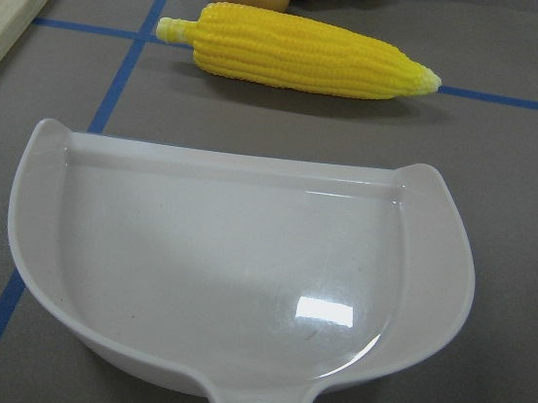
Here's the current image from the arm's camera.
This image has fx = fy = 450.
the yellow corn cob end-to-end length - 0.211 metres.
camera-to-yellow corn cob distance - 0.317 metres.
